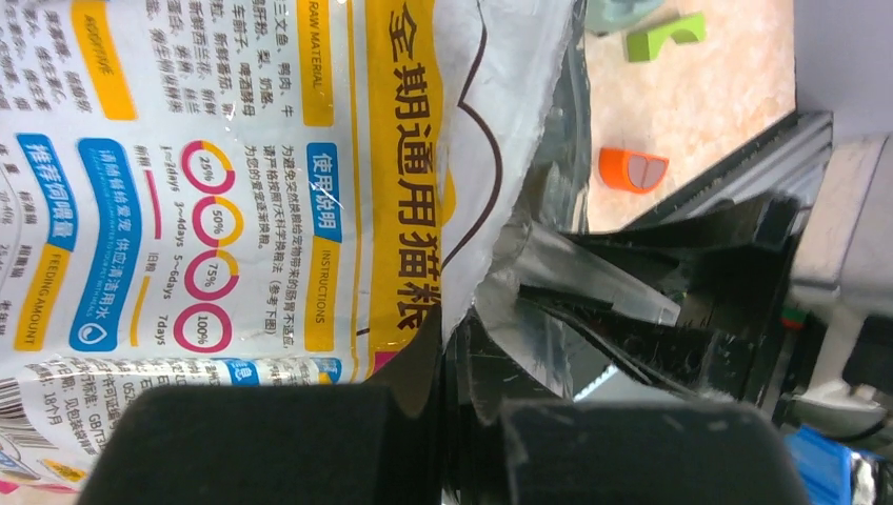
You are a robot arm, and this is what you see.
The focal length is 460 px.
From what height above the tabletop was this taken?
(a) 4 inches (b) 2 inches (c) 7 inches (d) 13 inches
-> (d)
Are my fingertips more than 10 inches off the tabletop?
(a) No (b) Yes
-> (a)
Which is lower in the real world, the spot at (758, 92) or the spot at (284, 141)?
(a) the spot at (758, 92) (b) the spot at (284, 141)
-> (a)
